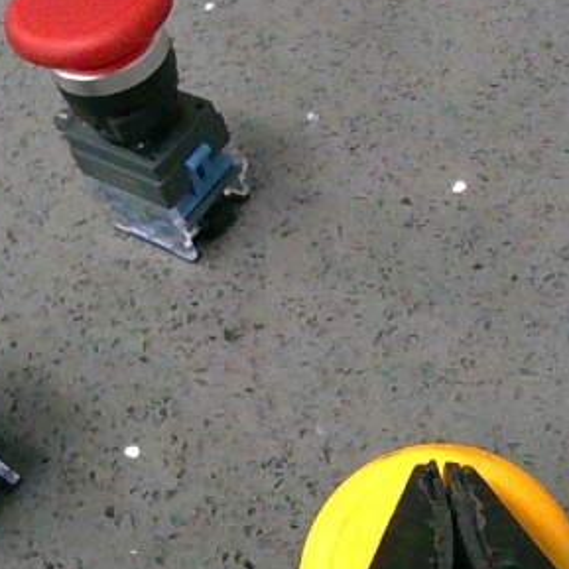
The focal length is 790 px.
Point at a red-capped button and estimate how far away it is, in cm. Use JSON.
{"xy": [85, 14], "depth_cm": 17.8}
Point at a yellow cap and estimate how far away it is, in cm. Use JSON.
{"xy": [347, 530], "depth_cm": 10.7}
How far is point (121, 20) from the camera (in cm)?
17.6
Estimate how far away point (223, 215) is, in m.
0.23
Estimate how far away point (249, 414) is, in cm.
20.1
